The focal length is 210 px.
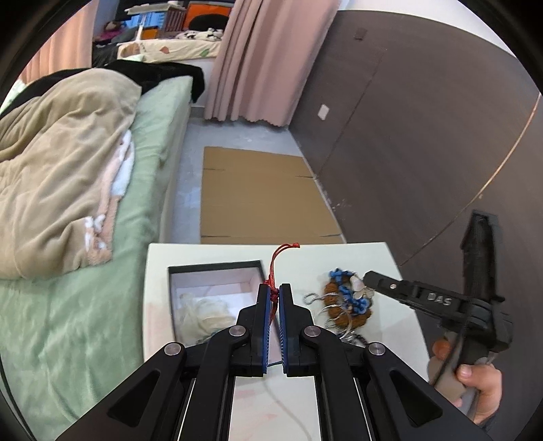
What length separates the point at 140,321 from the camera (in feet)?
0.696

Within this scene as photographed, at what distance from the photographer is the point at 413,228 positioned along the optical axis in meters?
0.645

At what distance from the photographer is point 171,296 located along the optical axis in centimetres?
17.9

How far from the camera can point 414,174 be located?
2.051ft

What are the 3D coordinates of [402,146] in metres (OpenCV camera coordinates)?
(0.514, -0.357, 0.657)

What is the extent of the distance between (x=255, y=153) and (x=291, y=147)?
0.329m

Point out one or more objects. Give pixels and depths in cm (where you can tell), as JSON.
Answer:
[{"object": "open black jewelry box", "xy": [217, 267], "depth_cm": 22.0}, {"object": "red cord bracelet", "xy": [271, 276]}, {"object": "dark wall panel", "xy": [424, 129], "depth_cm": 54.7}]

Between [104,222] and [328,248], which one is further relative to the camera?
[328,248]

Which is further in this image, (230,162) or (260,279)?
(230,162)

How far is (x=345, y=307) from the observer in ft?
0.879

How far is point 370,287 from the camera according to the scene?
8.27 inches

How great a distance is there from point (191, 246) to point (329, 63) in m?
1.457

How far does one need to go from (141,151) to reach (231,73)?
109.8 cm

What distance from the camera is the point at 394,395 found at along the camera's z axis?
0.039 metres

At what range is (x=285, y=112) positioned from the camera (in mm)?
1404

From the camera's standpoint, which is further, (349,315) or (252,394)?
(349,315)

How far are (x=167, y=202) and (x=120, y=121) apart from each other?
0.877 feet

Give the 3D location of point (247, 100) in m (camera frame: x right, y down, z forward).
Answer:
(-0.185, -0.991, 1.297)
